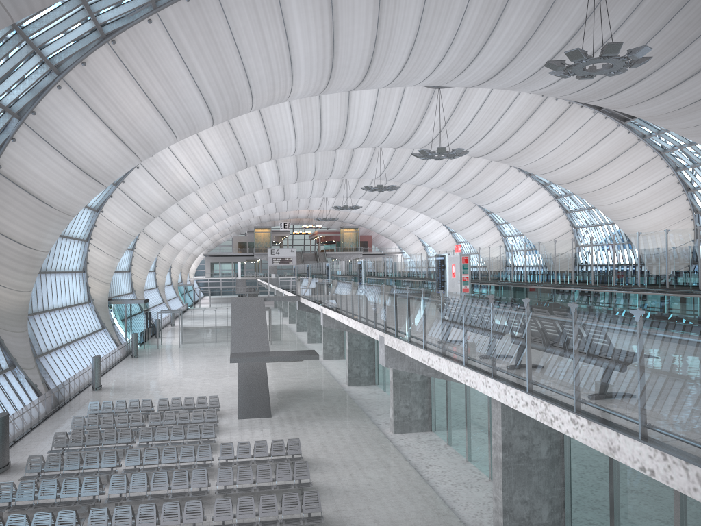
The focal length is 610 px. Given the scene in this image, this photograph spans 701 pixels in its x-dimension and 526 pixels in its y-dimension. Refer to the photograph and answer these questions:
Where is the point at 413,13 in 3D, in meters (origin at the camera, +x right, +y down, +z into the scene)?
(2.76, -10.99, 26.73)

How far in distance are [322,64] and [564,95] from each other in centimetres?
1653

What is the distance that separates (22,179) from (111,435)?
11.6 m

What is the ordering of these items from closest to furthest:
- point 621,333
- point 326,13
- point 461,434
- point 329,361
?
1. point 621,333
2. point 461,434
3. point 326,13
4. point 329,361

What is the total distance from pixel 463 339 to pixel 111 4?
1833cm

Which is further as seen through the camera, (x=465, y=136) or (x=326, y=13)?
(x=465, y=136)

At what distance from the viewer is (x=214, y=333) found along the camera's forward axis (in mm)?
51358

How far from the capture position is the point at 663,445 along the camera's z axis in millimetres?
4629

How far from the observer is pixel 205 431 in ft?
71.4

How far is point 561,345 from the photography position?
20.0 ft

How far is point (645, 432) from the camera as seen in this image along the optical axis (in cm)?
483

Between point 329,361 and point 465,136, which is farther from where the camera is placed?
point 465,136

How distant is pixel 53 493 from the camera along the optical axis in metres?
16.1

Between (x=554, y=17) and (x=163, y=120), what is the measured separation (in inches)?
734

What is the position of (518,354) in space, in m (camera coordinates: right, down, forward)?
(1.94, 1.06, 7.01)

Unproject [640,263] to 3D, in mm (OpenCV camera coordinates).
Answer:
(6892, 8, 14431)

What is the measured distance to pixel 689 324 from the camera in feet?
14.3

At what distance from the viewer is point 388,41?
92.5 feet

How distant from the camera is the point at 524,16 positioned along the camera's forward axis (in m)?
27.9

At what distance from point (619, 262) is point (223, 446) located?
13.1 metres

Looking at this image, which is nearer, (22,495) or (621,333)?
(621,333)

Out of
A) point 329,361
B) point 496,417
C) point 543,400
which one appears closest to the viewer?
point 543,400

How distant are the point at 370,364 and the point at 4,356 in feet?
58.7
